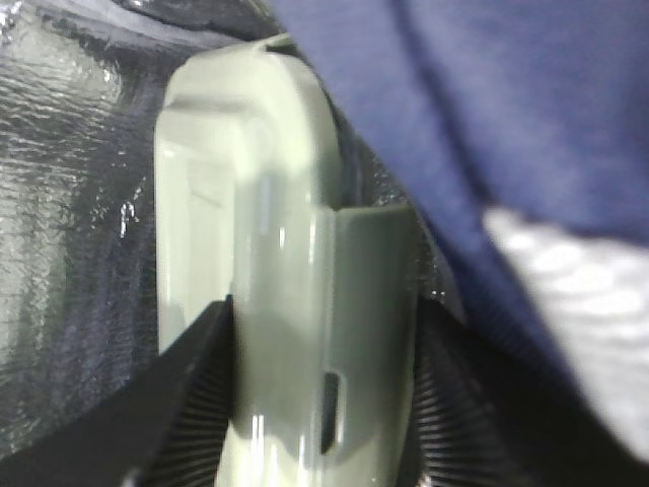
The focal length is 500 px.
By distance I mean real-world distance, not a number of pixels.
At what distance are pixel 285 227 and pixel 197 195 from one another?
0.045m

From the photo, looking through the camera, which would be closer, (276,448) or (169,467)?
(169,467)

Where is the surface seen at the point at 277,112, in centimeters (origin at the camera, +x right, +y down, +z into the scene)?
(-1.0, -2.2, 9.6)

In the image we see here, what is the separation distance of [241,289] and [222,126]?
3.6 cm

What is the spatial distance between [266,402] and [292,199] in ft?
0.138

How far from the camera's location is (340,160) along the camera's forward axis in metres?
0.090

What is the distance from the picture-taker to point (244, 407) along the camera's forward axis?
0.106 metres

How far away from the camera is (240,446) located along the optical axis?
0.355ft

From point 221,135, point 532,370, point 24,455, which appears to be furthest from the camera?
point 221,135

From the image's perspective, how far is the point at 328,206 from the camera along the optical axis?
8.8 centimetres

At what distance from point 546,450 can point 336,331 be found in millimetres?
38

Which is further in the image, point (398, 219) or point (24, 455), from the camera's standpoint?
point (398, 219)

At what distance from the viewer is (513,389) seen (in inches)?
3.12

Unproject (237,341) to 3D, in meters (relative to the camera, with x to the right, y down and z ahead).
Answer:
(-0.019, 0.025, 0.107)

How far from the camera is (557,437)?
0.066 metres

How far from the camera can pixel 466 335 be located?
3.80 inches

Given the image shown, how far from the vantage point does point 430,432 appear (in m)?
0.103

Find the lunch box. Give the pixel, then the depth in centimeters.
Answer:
(275, 255), 9.5 centimeters
